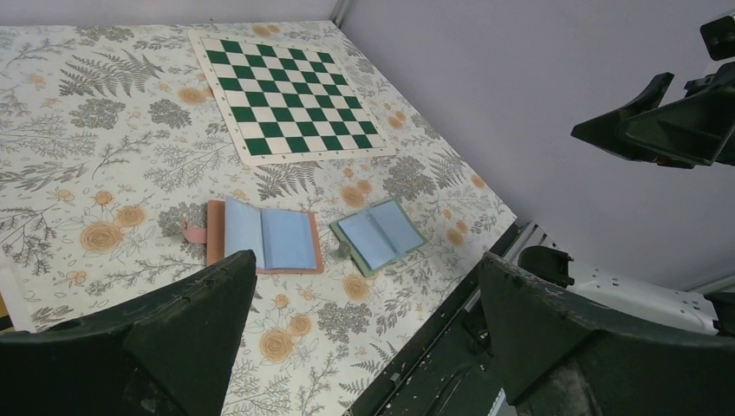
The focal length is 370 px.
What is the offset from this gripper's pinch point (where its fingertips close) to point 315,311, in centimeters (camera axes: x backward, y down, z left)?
(-34.9, 11.4, 7.0)

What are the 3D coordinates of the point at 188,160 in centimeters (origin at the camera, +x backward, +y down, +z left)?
(-53.6, -7.4, 26.1)

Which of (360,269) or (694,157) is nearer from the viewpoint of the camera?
(694,157)

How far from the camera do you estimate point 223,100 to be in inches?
24.95

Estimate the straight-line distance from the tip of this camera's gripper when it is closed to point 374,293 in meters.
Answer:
0.423

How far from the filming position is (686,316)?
0.503 meters

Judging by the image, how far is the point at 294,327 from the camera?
1.549 ft

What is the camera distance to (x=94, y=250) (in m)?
0.412

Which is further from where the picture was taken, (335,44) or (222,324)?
(335,44)

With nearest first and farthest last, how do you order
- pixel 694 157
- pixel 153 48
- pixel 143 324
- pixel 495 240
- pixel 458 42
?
pixel 143 324 < pixel 694 157 < pixel 153 48 < pixel 495 240 < pixel 458 42

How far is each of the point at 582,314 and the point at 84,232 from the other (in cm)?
50.0

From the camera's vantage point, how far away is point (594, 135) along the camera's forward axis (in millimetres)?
429

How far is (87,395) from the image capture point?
6.2cm

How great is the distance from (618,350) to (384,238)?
1.832 ft

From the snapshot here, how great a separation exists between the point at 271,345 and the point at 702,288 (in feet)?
2.728

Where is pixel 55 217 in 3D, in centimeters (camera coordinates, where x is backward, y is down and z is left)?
(-41.2, 0.7, 35.1)

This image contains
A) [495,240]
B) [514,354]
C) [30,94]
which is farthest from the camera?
[495,240]

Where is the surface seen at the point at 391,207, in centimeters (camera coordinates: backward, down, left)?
(-67.4, -0.8, -4.0)

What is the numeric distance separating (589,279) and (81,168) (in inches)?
27.66

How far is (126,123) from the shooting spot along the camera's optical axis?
522 millimetres

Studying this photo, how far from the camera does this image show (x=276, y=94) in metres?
0.710

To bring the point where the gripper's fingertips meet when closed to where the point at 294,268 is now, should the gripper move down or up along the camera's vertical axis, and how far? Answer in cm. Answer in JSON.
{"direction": "down", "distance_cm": 5.9}

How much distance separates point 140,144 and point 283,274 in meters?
0.270

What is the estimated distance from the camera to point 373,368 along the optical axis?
1.606 feet

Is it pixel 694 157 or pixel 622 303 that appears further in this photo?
pixel 622 303

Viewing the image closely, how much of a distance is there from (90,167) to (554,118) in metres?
0.819

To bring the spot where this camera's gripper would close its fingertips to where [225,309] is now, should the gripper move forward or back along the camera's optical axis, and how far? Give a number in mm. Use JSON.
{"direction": "back", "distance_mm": 32}
